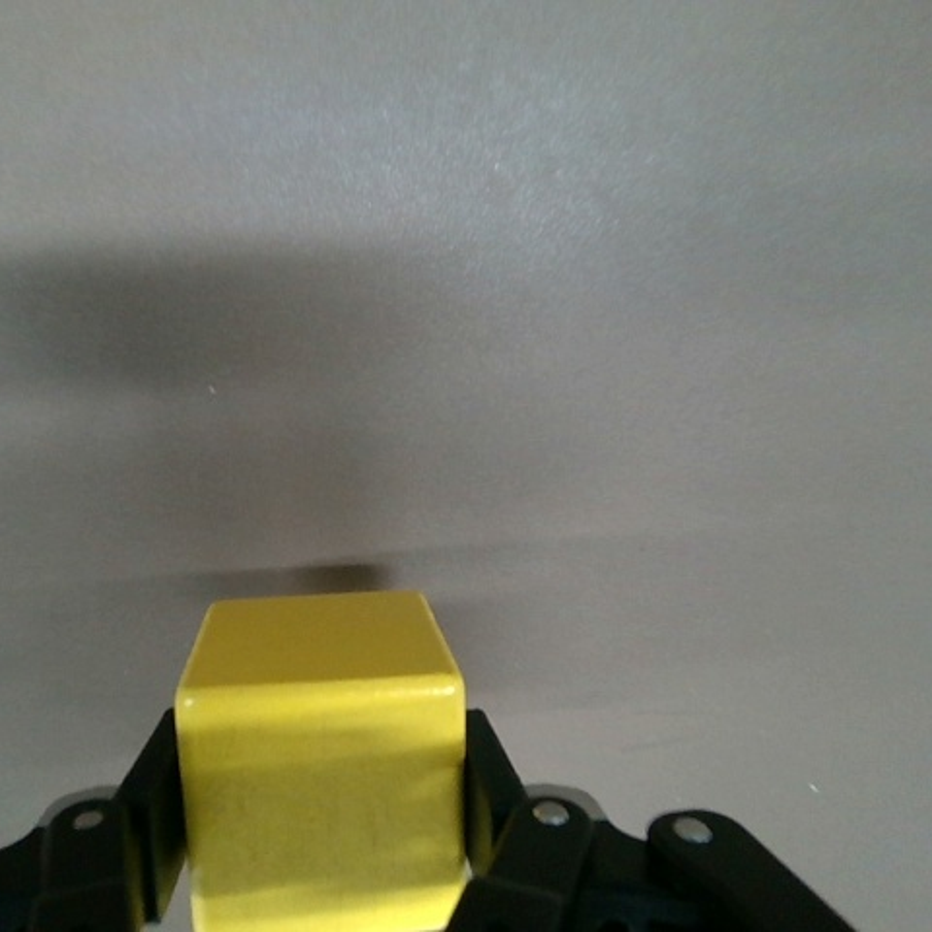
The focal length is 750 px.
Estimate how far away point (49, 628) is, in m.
0.19
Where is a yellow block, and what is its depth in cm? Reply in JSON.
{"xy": [319, 703], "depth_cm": 12.6}
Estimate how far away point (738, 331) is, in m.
0.18
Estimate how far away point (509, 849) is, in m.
0.10
